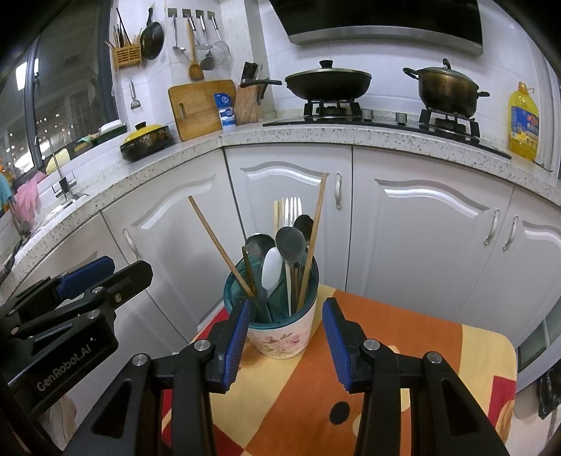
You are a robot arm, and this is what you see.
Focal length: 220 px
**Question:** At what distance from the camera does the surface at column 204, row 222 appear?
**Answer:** Maybe 10.1 in.

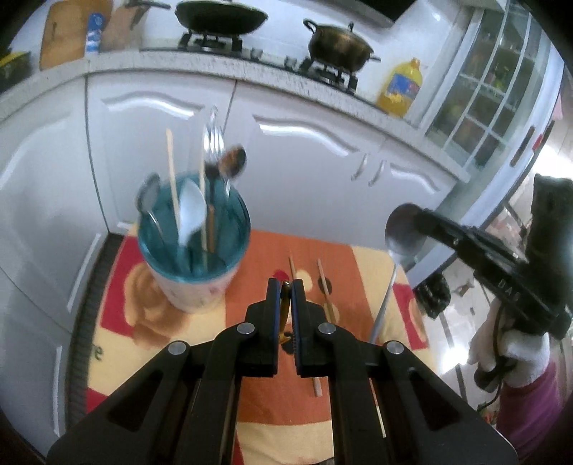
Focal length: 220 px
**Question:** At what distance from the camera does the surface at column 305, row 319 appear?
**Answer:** Maybe 3.4 in.

